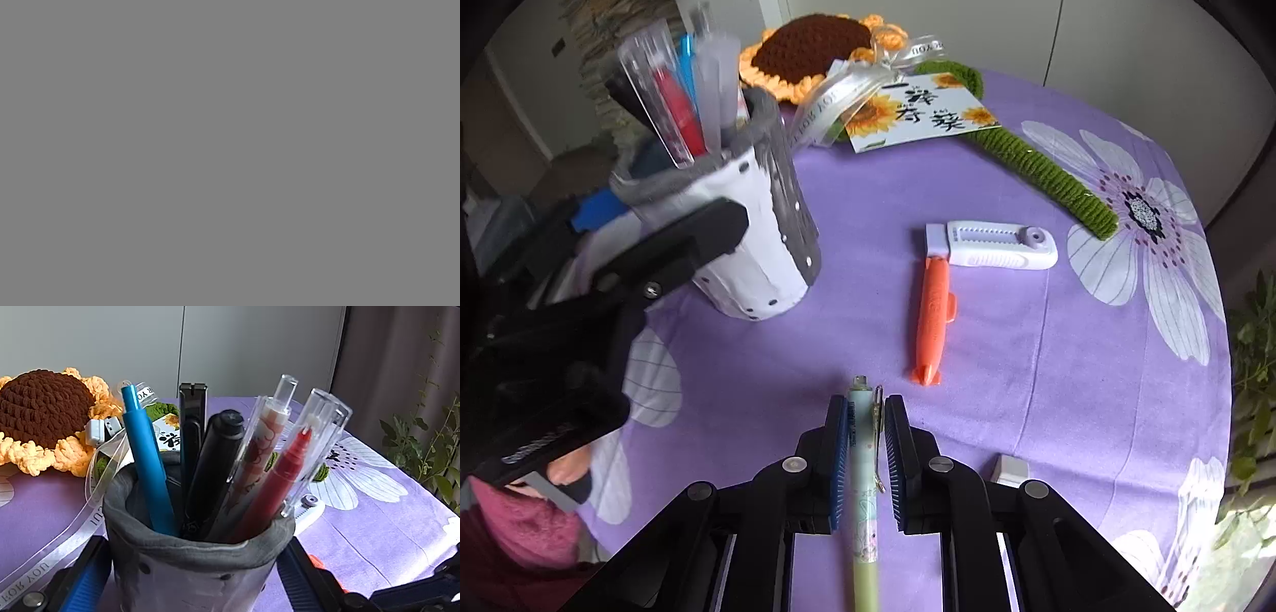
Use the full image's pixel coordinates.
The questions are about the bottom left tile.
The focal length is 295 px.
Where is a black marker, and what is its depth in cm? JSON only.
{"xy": [216, 464], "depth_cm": 9.6}
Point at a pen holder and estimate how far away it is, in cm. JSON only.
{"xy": [191, 593], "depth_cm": 8.9}
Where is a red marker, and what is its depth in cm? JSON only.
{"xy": [275, 483], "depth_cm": 9.3}
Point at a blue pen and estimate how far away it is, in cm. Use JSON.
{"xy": [146, 464], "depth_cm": 11.4}
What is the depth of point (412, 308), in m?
0.577
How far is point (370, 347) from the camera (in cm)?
75.4
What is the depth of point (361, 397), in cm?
83.0
